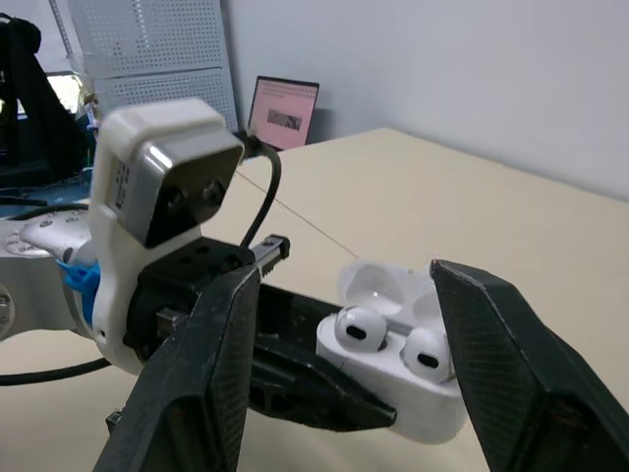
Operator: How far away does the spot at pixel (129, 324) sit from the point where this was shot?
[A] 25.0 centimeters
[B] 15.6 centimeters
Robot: B
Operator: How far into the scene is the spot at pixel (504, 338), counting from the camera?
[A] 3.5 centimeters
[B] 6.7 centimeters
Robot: B
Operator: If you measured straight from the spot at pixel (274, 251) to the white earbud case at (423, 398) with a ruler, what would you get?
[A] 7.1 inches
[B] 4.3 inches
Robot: B
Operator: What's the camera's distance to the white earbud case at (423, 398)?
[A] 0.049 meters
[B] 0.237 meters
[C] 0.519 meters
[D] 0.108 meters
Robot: D
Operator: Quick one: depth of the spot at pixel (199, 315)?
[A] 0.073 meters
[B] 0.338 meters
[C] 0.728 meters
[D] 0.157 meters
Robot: A
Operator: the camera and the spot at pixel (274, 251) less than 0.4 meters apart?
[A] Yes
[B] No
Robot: A
